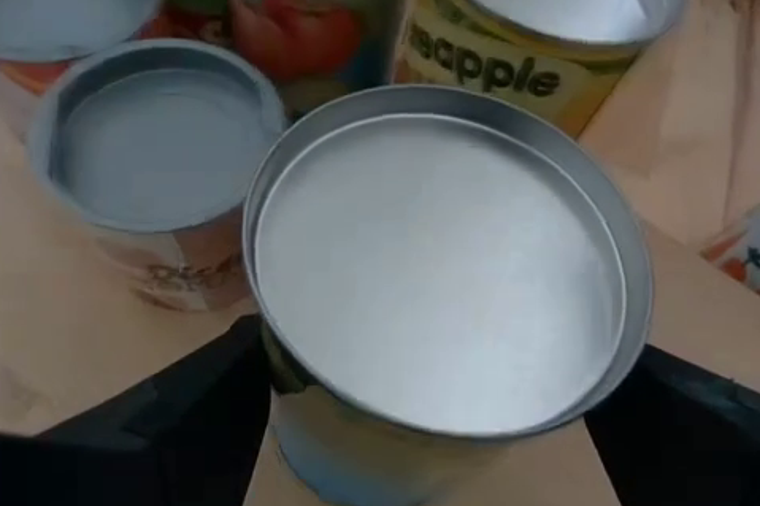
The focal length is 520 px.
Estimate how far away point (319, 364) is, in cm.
7.5
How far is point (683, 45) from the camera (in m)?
0.357
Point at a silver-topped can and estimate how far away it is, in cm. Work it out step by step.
Position in the image: (448, 262)
Endpoints: (267, 321), (646, 253)
Apparent span = √((646 - 267)² + (321 - 253)²) = 385 px
Actual span ≈ 6.3 cm
Distance = focal length × actual span / apparent span = 520 × 6.3 / 385 = 8.5 cm
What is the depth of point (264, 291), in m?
0.080
